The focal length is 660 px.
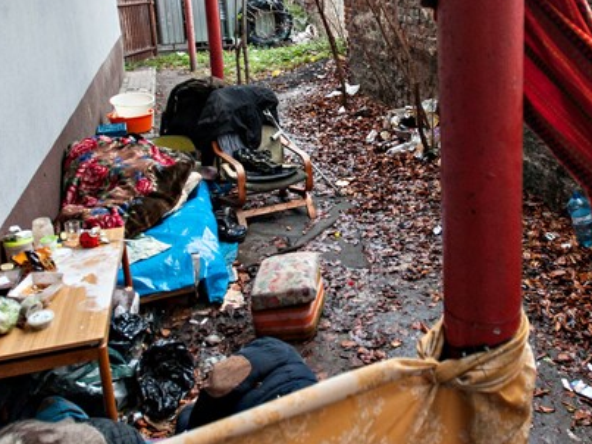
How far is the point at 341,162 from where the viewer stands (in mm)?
8211

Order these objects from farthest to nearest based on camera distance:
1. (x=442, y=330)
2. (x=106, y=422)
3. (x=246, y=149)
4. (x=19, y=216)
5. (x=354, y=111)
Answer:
(x=354, y=111) > (x=246, y=149) > (x=19, y=216) > (x=106, y=422) > (x=442, y=330)

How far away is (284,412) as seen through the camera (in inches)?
50.8

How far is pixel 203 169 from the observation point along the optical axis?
645 cm

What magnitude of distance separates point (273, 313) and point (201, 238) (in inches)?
41.3

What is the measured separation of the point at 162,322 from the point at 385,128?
4.82 m

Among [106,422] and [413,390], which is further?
[106,422]

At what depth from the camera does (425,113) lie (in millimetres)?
7947

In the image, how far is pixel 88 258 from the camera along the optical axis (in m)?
3.97

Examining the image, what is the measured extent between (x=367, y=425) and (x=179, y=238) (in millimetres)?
3772

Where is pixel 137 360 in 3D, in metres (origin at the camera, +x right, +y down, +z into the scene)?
(-0.90, 0.80, 4.02)

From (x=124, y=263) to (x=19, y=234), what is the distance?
883 mm

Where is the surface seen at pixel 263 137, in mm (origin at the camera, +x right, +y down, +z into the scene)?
(-326, -902, 7074)

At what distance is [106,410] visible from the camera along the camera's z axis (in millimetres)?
3382

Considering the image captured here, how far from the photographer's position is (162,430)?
12.0 feet

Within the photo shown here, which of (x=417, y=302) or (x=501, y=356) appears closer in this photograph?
(x=501, y=356)

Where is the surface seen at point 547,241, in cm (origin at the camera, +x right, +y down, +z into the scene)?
(204, 16, 515)

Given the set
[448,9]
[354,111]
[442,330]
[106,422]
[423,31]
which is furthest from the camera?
[354,111]

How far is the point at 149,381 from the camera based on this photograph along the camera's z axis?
12.6ft

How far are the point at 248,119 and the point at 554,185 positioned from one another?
3.18 meters

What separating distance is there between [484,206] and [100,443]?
6.16ft

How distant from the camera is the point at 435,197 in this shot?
641 centimetres

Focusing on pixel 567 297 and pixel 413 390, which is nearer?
pixel 413 390
